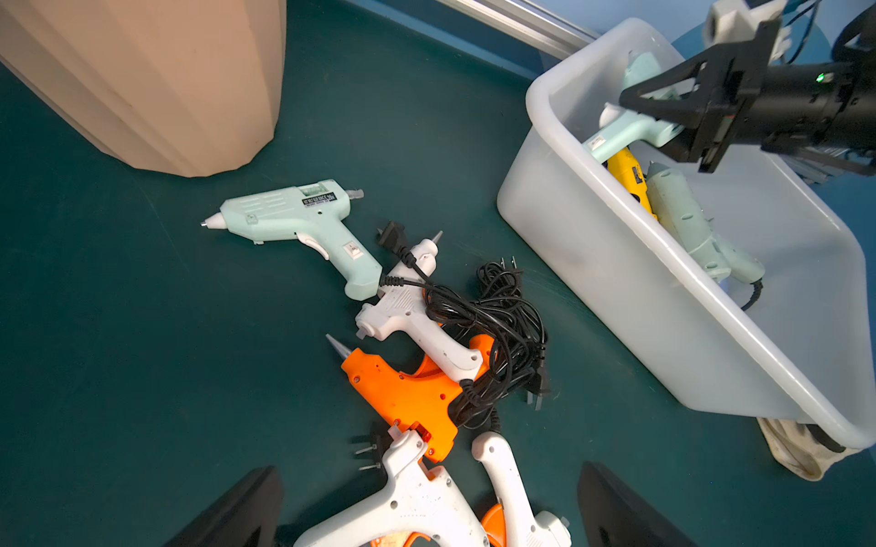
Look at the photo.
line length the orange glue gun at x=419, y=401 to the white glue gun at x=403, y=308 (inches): 3
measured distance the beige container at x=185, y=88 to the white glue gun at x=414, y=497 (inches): 10
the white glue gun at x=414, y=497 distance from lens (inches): 8
